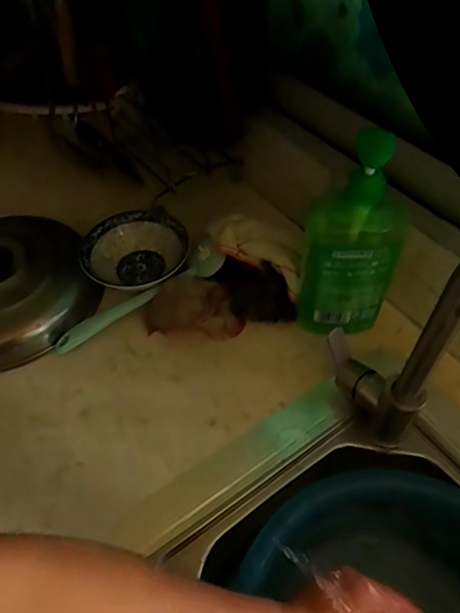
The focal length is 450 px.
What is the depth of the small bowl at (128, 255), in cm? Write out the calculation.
Endpoints: (80, 249), (189, 249)
Real size ≈ 15.6 cm
Size in the image = 189 − 80 = 109 px
Depth = focal length × real size / size in the image = 450 × 15.6 / 109 = 64.4 cm
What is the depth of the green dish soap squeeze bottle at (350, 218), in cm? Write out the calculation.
Endpoints: (370, 127), (346, 334)
Real size ≈ 23.4 cm
Size in the image = √((370 − 346)² + (334 − 127)²) = 208 px
Depth = focal length × real size / size in the image = 450 × 23.4 / 208 = 50.6 cm
